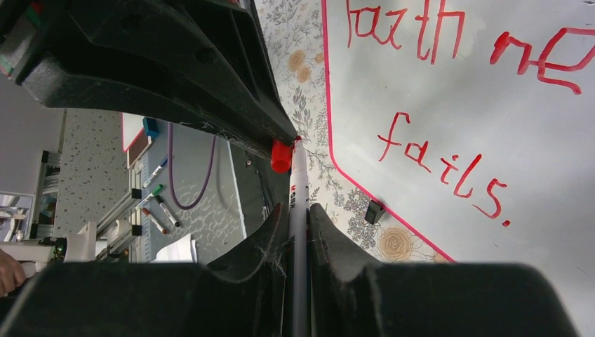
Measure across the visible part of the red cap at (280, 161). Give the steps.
Real size ≈ 1.8 cm
Edge pixels: (280, 173), (282, 143)
Apparent size = √((282 - 280)² + (173 - 143)²) = 30 px
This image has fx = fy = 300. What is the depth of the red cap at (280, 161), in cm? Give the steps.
Distance = focal length × real size / apparent size = 300 × 1.8 / 30 = 18.0 cm
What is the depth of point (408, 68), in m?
0.235
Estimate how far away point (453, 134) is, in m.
0.228
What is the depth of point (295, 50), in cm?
55.0
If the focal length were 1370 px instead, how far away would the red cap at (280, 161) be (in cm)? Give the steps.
Distance = focal length × real size / apparent size = 1370 × 1.8 / 30 = 82.2 cm
